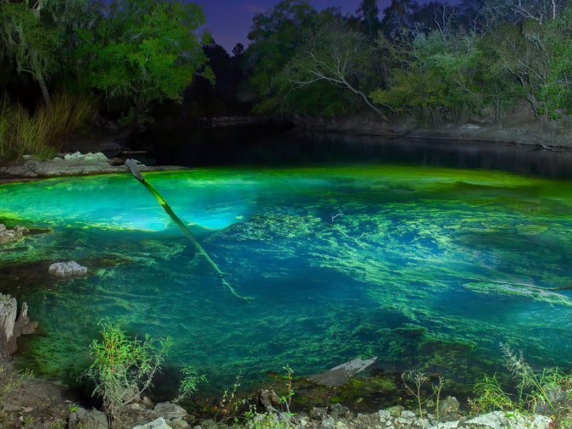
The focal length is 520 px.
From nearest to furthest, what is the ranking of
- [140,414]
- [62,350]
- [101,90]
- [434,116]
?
[140,414]
[62,350]
[101,90]
[434,116]

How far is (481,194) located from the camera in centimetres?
1480

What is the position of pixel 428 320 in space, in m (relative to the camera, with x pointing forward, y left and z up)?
(6.48, -1.73, -1.29)

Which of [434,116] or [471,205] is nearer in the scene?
[471,205]

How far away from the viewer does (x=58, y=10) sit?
22924 millimetres

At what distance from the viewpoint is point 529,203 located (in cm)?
1358

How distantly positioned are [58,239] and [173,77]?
63.6ft

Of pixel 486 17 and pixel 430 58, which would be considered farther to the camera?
pixel 486 17

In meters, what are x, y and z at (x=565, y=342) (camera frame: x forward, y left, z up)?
(5.94, -3.08, -1.41)

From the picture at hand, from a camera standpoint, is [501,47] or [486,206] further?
[501,47]

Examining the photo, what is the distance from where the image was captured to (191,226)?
10837 millimetres

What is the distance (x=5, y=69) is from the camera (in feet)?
78.5

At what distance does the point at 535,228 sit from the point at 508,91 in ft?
83.7

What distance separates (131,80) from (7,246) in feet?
64.9

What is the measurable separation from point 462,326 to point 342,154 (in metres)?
21.6

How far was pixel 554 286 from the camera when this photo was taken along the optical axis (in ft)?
25.0

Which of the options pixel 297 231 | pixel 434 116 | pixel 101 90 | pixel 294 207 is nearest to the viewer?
pixel 297 231

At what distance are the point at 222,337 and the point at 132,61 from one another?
74.9 ft

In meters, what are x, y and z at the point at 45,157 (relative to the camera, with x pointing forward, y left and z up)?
(18.66, 8.93, 2.12)

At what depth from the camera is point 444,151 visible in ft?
93.8

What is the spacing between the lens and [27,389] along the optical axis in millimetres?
4401

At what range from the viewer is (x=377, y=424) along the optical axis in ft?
13.6

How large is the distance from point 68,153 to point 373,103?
2765cm
